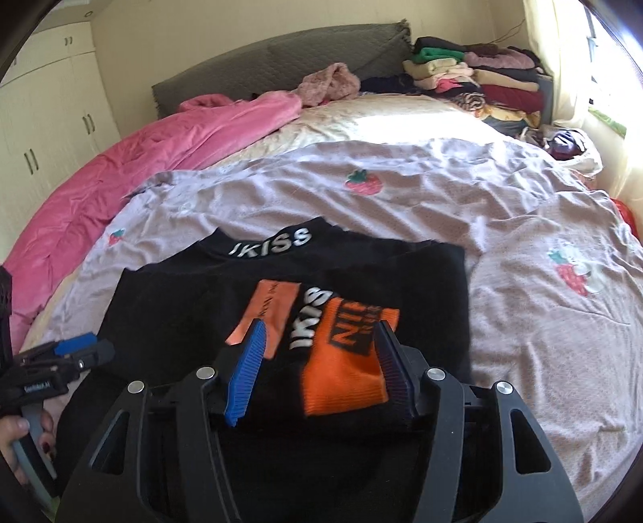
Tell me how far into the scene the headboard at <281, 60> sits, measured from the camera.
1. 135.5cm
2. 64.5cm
1
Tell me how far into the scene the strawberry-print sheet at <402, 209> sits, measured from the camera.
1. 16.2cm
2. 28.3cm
2
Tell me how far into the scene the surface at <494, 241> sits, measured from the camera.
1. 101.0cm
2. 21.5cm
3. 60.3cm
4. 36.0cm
2
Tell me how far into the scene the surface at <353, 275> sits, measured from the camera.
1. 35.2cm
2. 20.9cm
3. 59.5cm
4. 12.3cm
2
